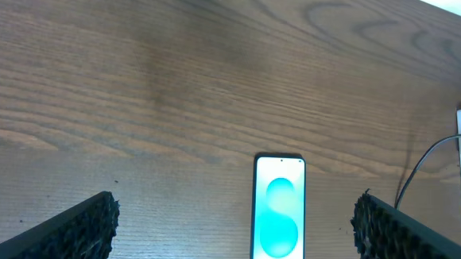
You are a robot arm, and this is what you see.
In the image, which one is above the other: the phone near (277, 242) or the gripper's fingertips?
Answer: The gripper's fingertips
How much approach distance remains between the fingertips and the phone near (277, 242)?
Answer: 158 millimeters
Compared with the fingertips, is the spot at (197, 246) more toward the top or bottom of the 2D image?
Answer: Bottom
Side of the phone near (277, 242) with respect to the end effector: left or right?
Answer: Right
